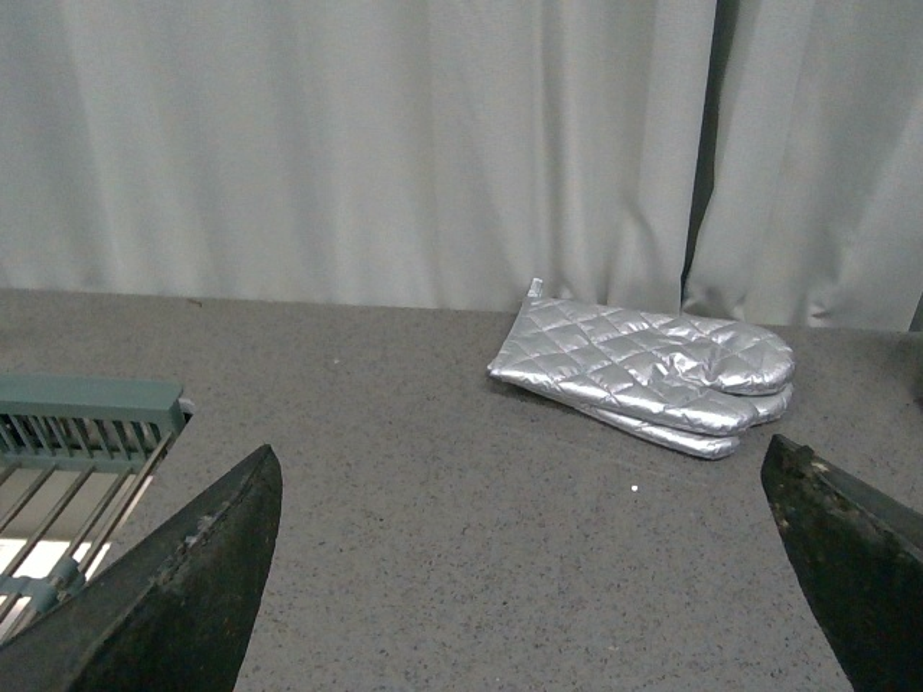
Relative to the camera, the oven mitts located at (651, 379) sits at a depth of 0.494 m.
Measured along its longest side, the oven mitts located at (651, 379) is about 0.250 m.
